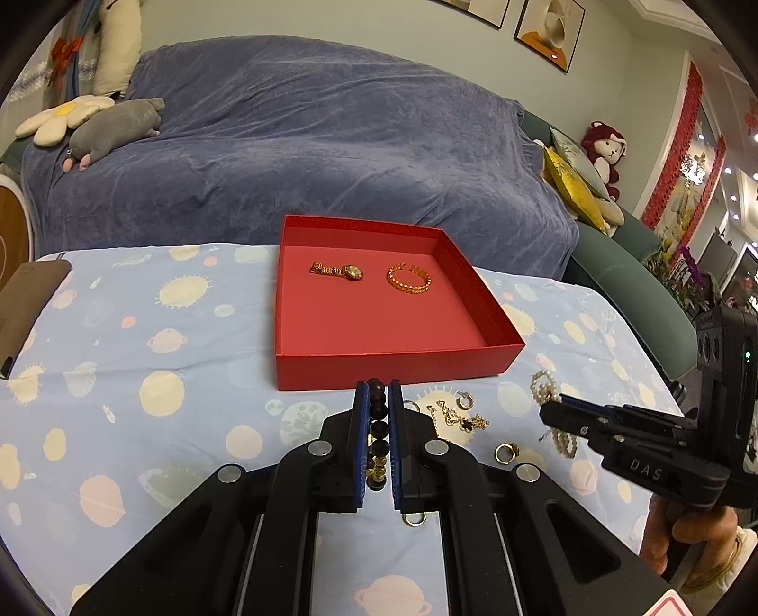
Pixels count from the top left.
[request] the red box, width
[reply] 25.2 centimetres
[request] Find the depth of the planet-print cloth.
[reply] 19.0 centimetres
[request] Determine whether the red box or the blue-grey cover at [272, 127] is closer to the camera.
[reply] The red box
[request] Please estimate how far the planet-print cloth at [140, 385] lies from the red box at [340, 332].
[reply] 20.9 centimetres
